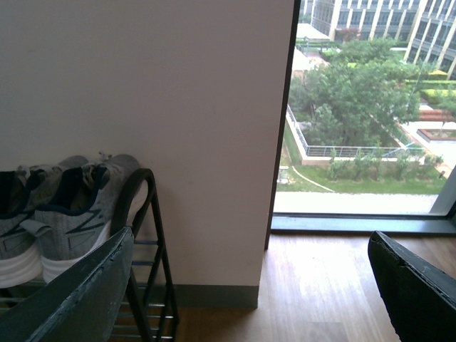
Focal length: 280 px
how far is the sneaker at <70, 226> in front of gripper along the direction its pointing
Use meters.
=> 0.189m
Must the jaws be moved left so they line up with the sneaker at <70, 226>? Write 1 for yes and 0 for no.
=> 1
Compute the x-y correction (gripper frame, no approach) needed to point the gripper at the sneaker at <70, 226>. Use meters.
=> left 0.201m; down 0.157m
